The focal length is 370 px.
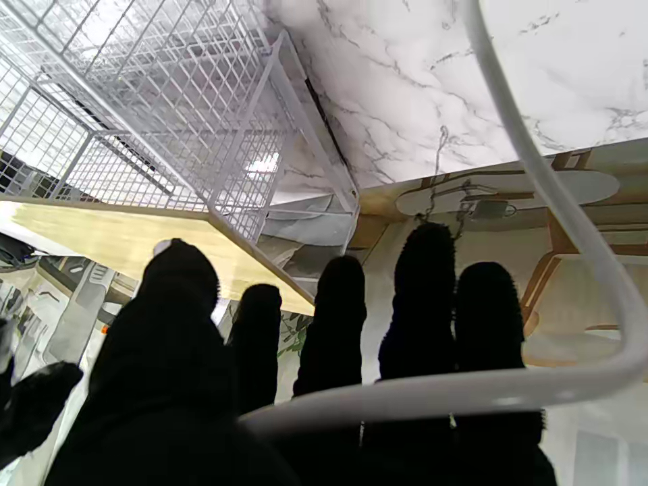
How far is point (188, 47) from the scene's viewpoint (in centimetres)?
34.9

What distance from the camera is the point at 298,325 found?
0.804m

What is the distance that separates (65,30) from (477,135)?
43.3cm

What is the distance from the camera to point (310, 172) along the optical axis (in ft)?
1.670

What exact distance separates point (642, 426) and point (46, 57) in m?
0.766

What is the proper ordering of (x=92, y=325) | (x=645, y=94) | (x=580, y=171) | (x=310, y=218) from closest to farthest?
(x=645, y=94) → (x=580, y=171) → (x=310, y=218) → (x=92, y=325)

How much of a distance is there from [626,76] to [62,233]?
1.809ft

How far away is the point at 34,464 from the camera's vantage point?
47.57 inches

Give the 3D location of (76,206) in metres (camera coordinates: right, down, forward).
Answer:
(-0.209, -0.030, 0.303)

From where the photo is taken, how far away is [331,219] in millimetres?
949

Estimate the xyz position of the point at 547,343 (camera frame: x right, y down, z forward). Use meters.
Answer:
(0.290, 0.132, 0.483)

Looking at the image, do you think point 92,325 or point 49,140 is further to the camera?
point 92,325

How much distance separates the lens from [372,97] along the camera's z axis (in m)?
0.358

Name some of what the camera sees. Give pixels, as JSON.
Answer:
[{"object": "cord", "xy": [593, 243]}]

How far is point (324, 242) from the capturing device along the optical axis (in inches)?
36.57

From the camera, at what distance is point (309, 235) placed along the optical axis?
3.189 feet

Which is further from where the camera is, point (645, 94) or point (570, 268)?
point (570, 268)

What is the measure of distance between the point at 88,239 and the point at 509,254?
60.7cm
